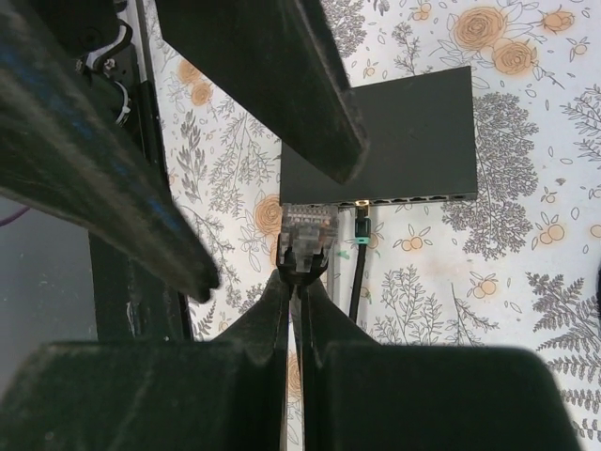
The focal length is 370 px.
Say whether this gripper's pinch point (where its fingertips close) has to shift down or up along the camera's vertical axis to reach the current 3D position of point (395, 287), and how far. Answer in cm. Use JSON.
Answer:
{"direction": "down", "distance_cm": 2.8}

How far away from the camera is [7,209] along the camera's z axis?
530mm

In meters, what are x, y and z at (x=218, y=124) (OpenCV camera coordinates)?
(-0.089, -0.114, 0.398)

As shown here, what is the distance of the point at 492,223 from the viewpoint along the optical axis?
0.906 feet

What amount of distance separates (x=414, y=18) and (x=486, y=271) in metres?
0.230

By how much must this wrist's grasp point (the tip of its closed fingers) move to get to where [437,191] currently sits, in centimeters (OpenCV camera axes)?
(10.2, -4.7, 12.2)

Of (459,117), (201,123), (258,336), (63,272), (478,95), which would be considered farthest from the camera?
(63,272)

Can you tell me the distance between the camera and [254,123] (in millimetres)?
380

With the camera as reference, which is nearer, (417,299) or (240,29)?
(240,29)

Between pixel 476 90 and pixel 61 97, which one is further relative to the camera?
pixel 476 90

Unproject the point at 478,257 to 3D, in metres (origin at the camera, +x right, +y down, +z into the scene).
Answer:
(0.134, 0.021, 0.276)

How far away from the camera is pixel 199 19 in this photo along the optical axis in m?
0.094

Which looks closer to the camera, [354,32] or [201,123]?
[354,32]

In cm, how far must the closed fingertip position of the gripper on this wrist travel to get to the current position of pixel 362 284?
16.9

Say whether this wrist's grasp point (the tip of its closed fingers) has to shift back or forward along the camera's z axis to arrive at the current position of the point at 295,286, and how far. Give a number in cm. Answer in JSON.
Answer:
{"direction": "back", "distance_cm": 3.2}

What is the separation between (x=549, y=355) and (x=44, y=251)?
56.3cm

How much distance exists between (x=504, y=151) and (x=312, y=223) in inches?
9.72

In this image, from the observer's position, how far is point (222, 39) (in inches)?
3.67

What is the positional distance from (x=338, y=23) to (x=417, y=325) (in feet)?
0.954

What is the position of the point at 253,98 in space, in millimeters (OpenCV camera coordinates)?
(-13, -35, 99)

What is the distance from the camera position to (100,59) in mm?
481

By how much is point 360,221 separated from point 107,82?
344mm

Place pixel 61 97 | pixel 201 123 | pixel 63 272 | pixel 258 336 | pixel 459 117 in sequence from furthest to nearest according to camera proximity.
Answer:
1. pixel 63 272
2. pixel 201 123
3. pixel 459 117
4. pixel 258 336
5. pixel 61 97

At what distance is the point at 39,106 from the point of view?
0.047 meters

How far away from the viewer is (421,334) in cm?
28.3

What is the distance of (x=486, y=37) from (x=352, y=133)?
0.963ft

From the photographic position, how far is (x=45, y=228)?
0.490 meters
